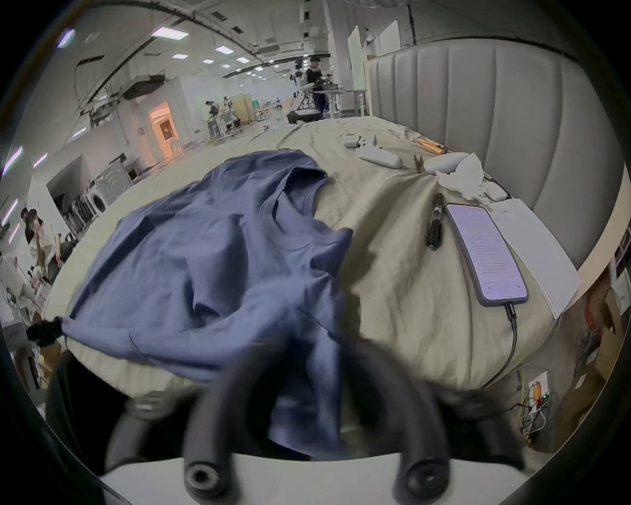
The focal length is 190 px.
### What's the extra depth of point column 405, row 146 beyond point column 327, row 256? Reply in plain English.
Point column 405, row 146 is farther from the camera than point column 327, row 256 by 263 mm.

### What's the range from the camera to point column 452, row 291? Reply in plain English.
From the look of it, point column 452, row 291 is 144 mm from the camera.

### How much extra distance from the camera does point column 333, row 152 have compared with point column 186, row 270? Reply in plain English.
The depth of point column 333, row 152 exceeds that of point column 186, row 270 by 218 mm.

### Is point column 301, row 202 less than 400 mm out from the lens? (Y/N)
Y.

